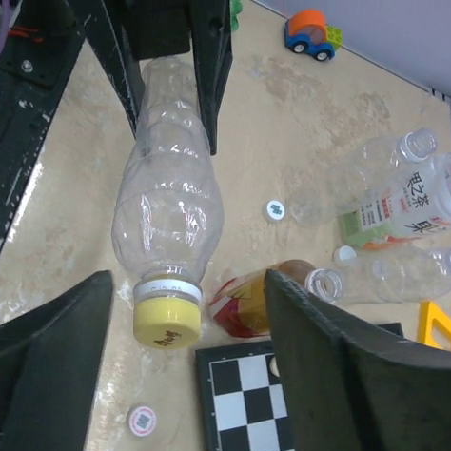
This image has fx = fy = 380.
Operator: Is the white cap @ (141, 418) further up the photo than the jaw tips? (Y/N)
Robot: N.
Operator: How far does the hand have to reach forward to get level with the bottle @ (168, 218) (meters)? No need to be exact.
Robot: Something like 0.04 meters.
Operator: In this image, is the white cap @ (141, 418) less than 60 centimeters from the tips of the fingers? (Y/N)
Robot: Y
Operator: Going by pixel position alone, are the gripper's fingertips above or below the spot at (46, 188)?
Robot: In the picture, the gripper's fingertips are below the spot at (46, 188).
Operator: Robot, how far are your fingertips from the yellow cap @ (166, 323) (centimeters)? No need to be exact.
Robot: roughly 2 centimeters
